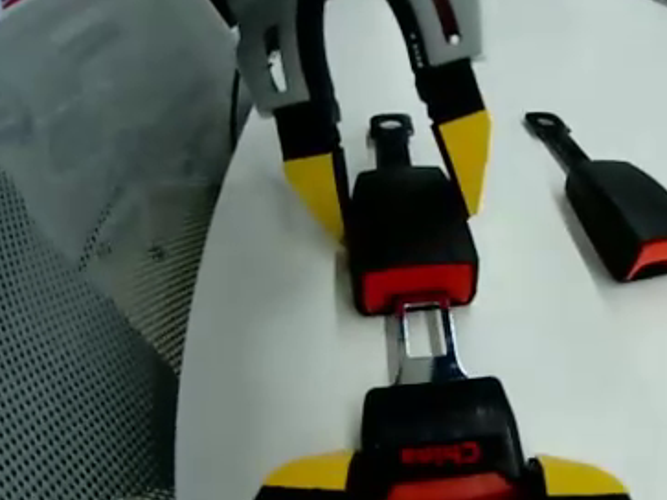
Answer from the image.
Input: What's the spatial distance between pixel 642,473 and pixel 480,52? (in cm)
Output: My estimate is 17 cm.
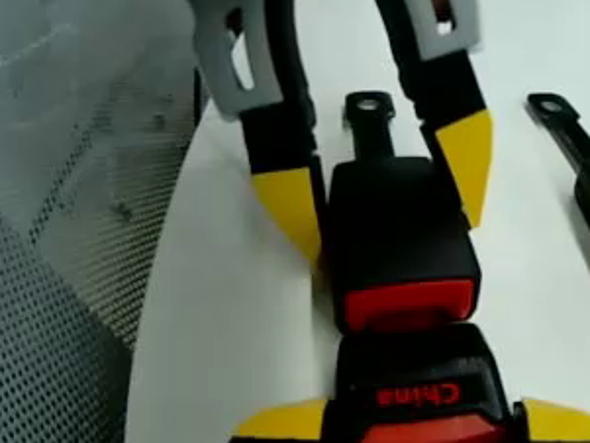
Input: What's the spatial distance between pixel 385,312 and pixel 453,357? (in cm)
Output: My estimate is 3 cm.
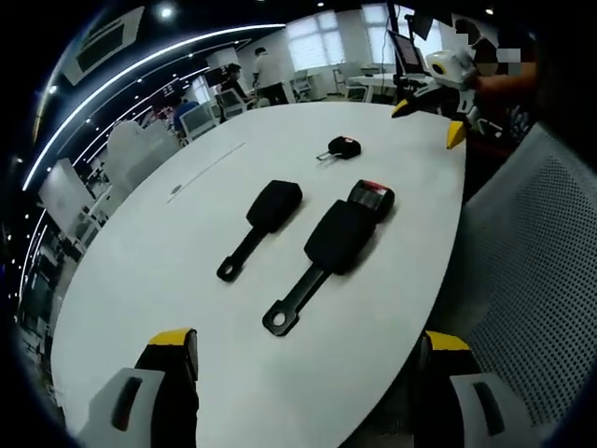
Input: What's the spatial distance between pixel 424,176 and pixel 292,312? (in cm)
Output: My estimate is 27 cm.
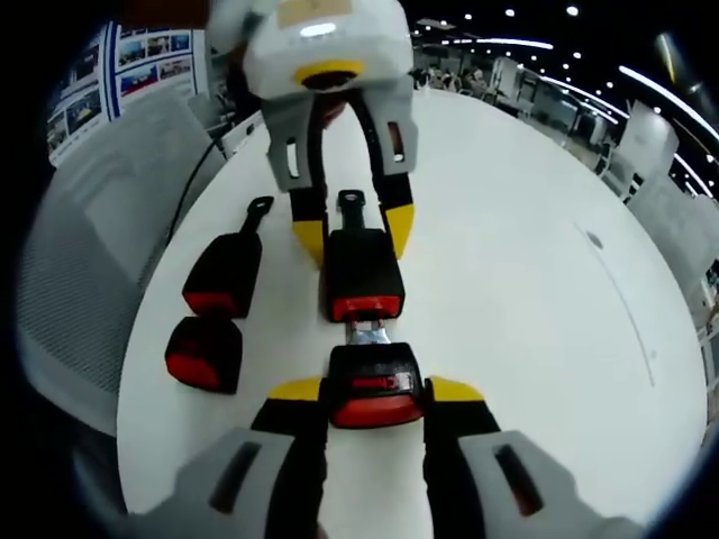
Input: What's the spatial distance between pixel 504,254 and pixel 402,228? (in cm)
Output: My estimate is 12 cm.
